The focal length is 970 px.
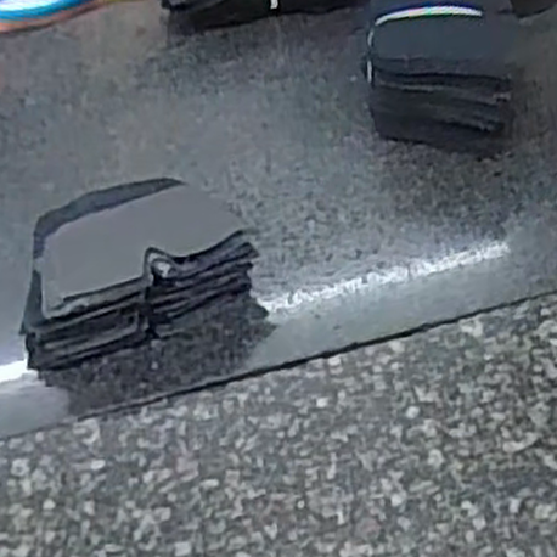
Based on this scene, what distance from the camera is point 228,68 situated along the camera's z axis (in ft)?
2.063

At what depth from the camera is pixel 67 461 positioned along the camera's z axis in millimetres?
426

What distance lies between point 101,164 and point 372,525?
0.908 ft

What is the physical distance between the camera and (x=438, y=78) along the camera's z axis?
52.1cm

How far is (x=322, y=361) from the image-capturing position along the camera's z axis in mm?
449

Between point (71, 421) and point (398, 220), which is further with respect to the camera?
point (398, 220)

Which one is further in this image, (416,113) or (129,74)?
(129,74)

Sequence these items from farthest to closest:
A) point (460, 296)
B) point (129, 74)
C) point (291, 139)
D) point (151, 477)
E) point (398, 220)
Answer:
point (129, 74) > point (291, 139) > point (398, 220) > point (460, 296) > point (151, 477)

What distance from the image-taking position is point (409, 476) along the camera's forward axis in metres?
0.402

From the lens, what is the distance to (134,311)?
454 millimetres

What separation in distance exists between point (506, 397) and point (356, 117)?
221 mm

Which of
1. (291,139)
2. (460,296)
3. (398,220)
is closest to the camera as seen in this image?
(460,296)

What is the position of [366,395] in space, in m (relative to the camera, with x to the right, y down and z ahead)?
(0.040, 0.051, 0.432)

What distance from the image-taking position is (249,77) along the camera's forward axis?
62.2cm

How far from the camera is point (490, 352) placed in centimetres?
44.1

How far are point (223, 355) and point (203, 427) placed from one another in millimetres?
42

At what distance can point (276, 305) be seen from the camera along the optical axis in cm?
47.8

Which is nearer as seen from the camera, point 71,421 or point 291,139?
point 71,421

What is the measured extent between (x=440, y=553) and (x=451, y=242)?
17.7 centimetres

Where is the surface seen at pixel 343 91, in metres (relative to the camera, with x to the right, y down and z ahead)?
(0.041, -0.118, 0.606)

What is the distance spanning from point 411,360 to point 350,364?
28 mm

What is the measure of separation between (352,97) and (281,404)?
238mm

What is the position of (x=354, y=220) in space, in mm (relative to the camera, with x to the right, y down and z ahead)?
(41, -31, 515)
